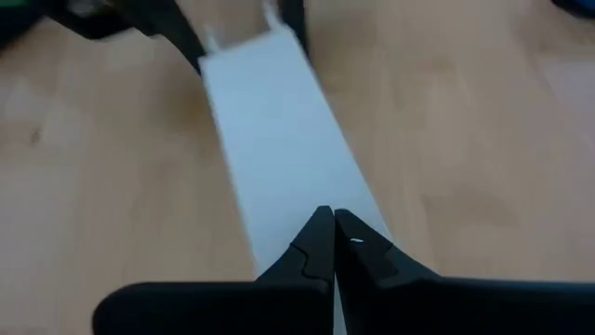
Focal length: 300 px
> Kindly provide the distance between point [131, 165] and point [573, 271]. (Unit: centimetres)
The distance is about 25 cm.
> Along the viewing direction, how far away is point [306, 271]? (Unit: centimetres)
Looks like 6 cm.
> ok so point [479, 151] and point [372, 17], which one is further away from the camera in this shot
It would be point [372, 17].
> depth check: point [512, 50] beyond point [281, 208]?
Yes.
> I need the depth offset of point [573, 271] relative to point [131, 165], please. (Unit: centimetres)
Roughly -7 cm.
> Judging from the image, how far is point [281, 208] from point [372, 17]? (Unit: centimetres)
17 cm or so.
